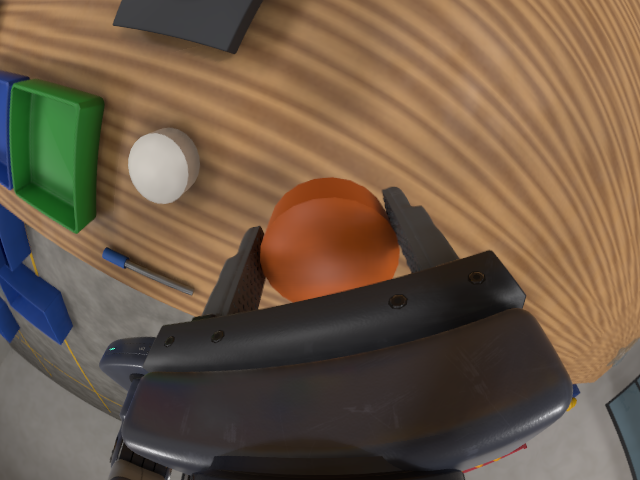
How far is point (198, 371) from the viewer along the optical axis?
0.202ft

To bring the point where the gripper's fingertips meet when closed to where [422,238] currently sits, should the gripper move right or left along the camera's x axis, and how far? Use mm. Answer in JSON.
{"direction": "right", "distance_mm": 37}

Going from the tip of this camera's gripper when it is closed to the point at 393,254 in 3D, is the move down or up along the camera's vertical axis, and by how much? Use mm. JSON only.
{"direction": "down", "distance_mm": 18}

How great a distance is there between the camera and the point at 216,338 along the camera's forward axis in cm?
6.8

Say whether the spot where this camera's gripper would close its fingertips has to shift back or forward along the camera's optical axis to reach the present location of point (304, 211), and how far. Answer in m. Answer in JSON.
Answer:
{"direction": "back", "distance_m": 0.037}

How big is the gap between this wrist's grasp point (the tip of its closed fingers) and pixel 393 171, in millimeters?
131

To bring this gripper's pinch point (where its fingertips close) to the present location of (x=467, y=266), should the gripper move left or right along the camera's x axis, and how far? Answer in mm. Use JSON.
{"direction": "right", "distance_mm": 36}

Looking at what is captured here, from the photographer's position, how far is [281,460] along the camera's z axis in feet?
0.104

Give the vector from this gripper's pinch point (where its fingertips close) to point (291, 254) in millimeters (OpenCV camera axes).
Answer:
(-16, 18, -31)

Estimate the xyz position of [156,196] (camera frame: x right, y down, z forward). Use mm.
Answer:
(-161, -43, 223)

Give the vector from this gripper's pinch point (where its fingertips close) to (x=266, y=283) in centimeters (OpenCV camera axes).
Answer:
(-7.1, 6.7, 17.4)

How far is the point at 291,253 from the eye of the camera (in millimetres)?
124

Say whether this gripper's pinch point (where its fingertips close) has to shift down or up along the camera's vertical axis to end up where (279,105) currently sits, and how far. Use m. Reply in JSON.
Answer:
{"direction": "up", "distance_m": 0.111}

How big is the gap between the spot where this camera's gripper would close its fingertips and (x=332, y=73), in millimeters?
142

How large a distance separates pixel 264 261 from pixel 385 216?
0.215 feet

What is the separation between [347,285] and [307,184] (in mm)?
57

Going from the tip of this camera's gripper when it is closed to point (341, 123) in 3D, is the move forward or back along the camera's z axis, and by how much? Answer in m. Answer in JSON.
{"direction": "forward", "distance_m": 0.069}

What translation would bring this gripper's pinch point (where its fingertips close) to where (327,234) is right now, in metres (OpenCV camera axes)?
(0.001, 0.008, -0.037)

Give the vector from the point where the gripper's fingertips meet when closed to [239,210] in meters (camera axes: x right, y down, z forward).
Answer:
(-0.089, -0.021, 0.118)
